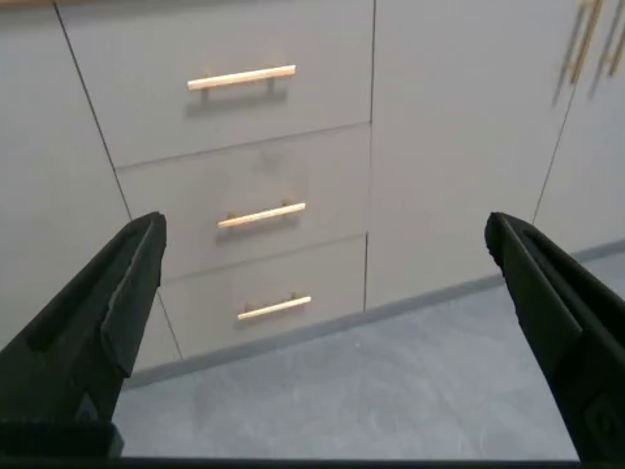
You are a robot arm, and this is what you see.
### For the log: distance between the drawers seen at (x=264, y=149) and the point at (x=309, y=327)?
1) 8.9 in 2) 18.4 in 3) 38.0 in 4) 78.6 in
2

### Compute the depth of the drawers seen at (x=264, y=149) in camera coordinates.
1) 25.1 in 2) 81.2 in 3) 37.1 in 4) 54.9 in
1

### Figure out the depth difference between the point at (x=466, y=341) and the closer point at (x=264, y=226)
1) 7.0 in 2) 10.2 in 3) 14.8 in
2

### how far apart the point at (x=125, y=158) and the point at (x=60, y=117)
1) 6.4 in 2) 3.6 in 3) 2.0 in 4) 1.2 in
2

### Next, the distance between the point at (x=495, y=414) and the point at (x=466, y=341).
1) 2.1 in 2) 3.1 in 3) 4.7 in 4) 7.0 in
4

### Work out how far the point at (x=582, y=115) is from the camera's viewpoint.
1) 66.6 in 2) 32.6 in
2

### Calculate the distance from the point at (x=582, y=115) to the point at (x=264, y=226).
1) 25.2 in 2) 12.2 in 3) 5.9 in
1

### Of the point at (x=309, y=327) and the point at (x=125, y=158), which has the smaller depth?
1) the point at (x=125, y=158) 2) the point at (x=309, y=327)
1

